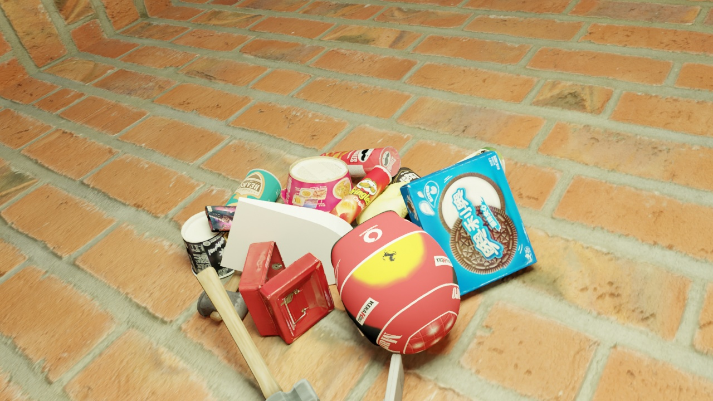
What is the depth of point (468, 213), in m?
0.969
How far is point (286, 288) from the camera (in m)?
0.917
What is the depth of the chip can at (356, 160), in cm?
127.5
